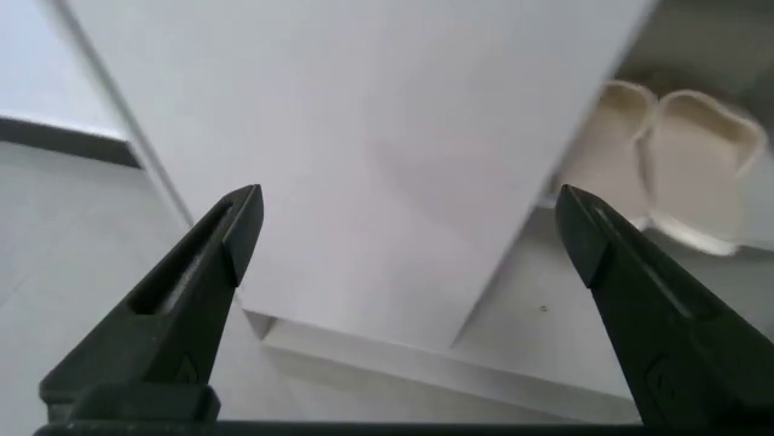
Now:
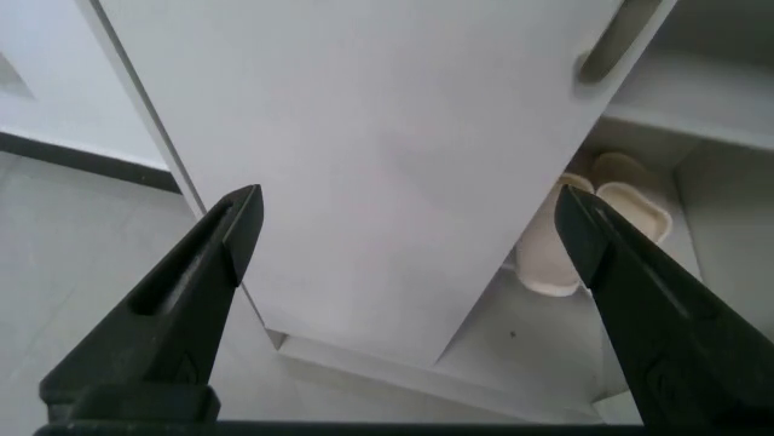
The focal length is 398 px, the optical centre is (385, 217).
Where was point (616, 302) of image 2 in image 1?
on the gripper
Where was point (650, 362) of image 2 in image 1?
on the gripper
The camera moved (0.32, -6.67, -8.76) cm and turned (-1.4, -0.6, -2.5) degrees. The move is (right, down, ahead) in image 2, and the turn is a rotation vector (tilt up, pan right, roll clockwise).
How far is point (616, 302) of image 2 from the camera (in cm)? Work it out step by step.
Same point in image 1: it moves with the camera, so can't triangulate
Estimated depth ≈ 9.7 cm
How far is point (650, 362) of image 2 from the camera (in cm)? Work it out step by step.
Same point in image 1: it moves with the camera, so can't triangulate
Estimated depth ≈ 8.3 cm
